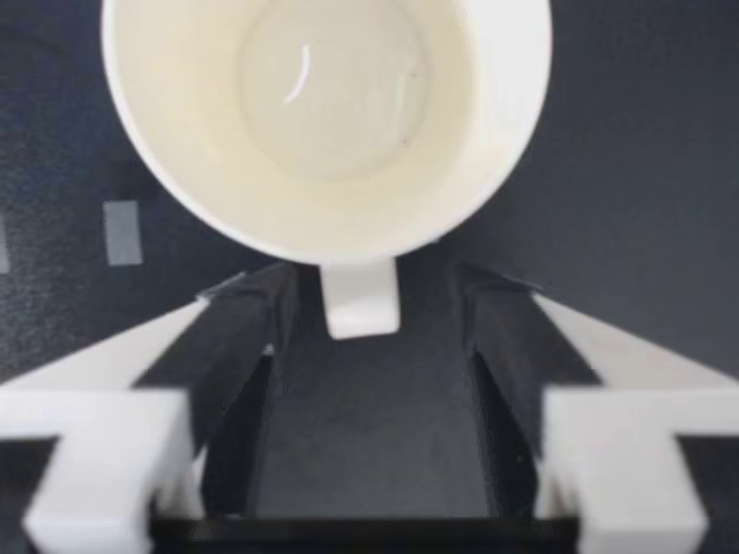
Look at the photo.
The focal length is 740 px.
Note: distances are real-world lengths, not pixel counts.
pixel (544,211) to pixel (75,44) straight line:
5.8 in.
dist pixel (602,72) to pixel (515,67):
3.3 in.
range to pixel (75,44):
8.4 in.
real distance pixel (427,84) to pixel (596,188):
2.4 in.
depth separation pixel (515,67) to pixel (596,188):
3.0 in.
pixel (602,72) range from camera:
8.6 in.
